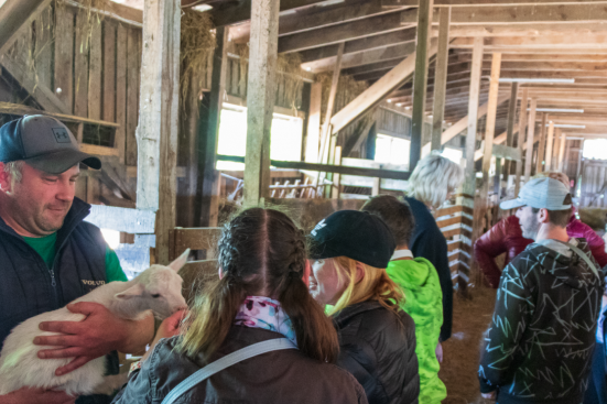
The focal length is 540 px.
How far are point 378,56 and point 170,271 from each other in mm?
9153

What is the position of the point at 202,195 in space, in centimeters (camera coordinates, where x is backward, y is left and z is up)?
(-760, 142, 9)

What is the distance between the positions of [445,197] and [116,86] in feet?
15.7

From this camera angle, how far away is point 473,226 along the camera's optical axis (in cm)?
899

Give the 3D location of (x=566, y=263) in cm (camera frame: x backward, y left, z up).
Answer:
(-234, -116, -27)

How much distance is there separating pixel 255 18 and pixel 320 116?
308 inches

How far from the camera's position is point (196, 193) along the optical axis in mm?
7593

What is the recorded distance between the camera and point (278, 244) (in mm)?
1312

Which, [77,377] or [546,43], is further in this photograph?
[546,43]

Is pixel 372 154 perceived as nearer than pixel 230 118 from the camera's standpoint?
No

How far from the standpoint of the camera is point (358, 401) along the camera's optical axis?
128 centimetres

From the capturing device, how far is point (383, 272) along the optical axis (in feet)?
6.26

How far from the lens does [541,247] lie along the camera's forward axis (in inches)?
94.6

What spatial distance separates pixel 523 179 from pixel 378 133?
5.15 meters

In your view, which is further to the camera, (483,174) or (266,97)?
(483,174)

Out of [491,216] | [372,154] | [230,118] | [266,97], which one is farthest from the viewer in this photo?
[372,154]

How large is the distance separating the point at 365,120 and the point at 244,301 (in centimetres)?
1220

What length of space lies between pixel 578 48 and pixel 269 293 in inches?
397

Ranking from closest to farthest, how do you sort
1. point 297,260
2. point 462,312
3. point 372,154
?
point 297,260, point 462,312, point 372,154

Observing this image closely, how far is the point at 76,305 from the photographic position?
1786mm

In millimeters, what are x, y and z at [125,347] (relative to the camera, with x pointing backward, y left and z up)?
(-1933, 645, -527)

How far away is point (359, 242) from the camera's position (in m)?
1.86

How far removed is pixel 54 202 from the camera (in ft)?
6.06
